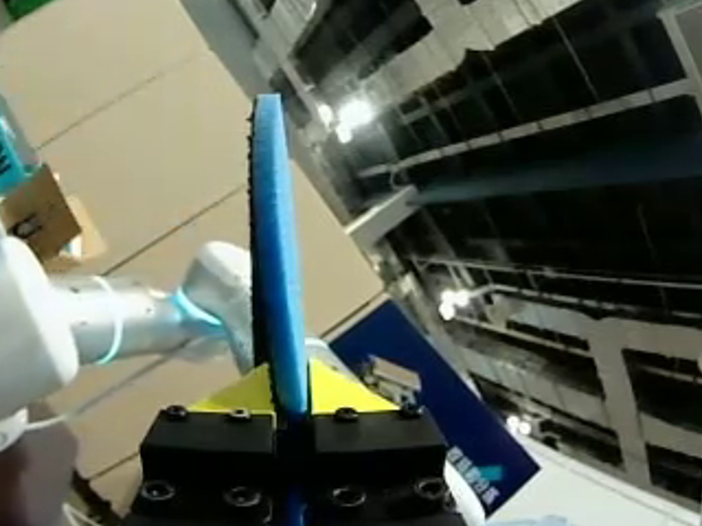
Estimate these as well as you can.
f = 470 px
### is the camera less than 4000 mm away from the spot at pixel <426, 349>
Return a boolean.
True

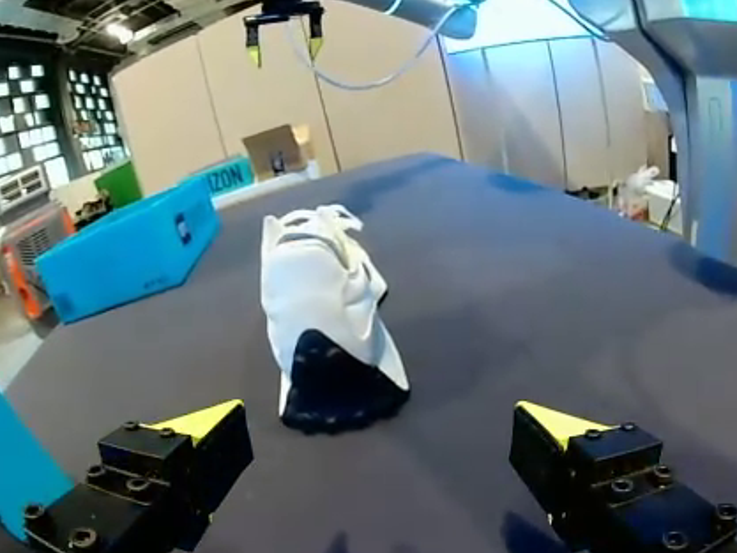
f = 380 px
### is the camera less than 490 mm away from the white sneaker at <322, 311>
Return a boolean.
True

